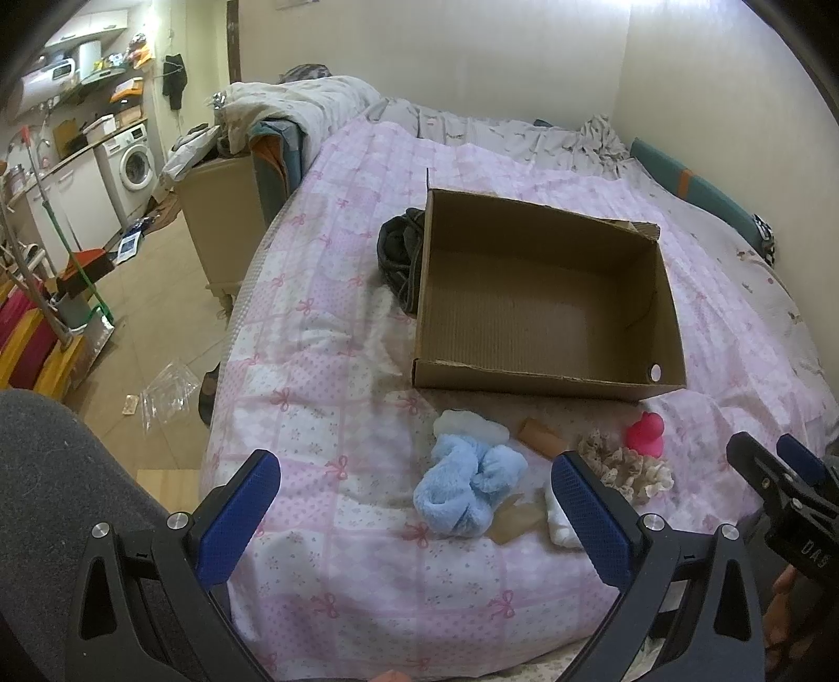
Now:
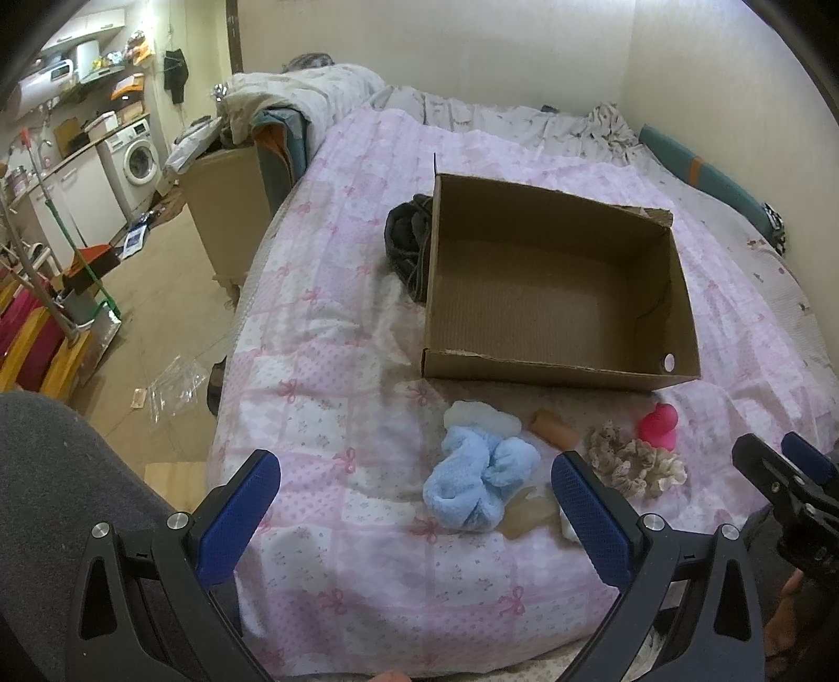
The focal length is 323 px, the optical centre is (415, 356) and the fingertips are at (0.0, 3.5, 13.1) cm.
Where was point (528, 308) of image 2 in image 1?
[517, 319]
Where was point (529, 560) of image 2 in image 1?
[519, 564]
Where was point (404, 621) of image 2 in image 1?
[396, 625]
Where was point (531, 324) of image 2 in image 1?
[520, 336]
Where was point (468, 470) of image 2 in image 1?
[458, 476]
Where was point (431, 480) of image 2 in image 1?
[422, 486]
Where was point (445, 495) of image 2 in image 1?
[436, 500]
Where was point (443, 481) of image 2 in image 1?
[433, 487]
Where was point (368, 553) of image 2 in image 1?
[360, 558]
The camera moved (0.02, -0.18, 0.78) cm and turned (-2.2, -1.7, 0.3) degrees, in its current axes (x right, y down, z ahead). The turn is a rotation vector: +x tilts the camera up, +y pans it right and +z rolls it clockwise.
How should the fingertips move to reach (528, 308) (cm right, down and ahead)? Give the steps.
Same point in image 1: (517, 319)
Lens distortion: small
With the camera's turn undone = (517, 319) rotated by (2.2, 1.7, -0.3) degrees = (528, 305)
Disparity in y = 305 - 308 = -3 px, too small to triangulate
Depth by eye: about 34.7 cm
Right of the camera: about 12.8 cm
Down from the camera: about -5.4 cm
From the fingertips = (right, down, depth) - fingertips = (12.8, -5.4, 34.7) - (0.0, 3.5, 13.1) = (12.8, -8.9, 21.6) cm
Would the fingertips close on that exact spot? no
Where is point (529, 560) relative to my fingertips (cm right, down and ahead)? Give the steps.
Same point in image 1: (519, 564)
Lens distortion: too large to triangulate
Depth by eye: about 19.6 cm
Right of the camera: about 8.6 cm
Down from the camera: about 15.3 cm
From the fingertips = (right, down, depth) - fingertips = (8.6, 15.3, 19.6) - (0.0, 3.5, 13.1) = (8.6, 11.8, 6.5) cm
Would the fingertips close on that exact spot? no
